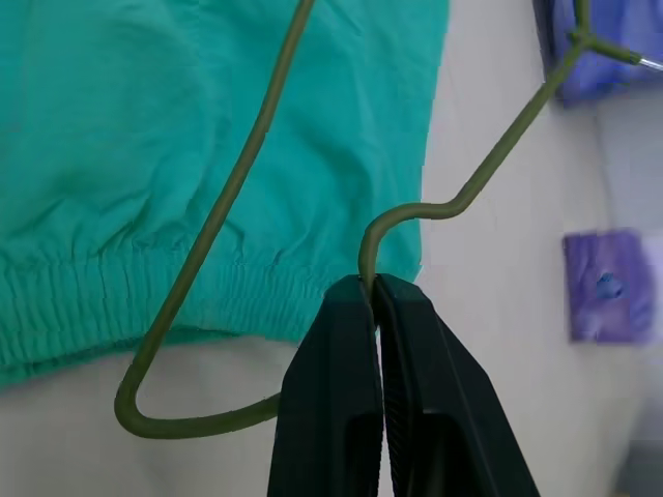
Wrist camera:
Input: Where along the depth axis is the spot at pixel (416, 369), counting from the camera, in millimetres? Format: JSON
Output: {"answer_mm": 66}
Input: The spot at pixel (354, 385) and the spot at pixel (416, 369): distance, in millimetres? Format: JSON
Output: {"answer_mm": 11}
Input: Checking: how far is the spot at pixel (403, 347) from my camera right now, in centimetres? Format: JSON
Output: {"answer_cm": 7.0}
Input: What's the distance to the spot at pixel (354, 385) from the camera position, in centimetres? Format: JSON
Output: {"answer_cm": 6.2}
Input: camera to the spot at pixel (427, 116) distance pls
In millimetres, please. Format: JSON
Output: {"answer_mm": 270}
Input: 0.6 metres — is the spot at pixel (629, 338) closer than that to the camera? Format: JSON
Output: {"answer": true}
